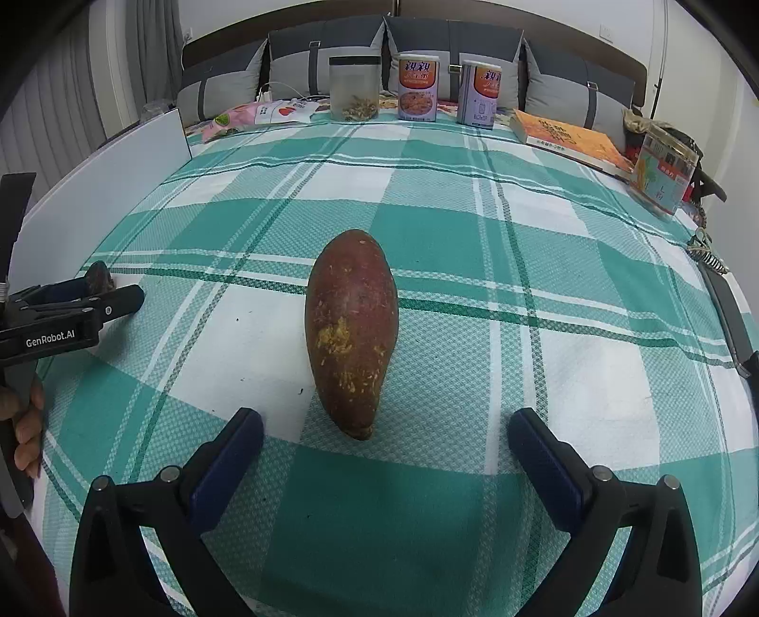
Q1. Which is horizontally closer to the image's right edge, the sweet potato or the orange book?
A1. the orange book

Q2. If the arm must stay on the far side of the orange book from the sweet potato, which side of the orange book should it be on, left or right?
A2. right

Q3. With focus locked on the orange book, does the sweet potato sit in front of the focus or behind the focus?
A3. in front of the focus

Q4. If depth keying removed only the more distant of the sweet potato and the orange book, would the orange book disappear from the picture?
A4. yes

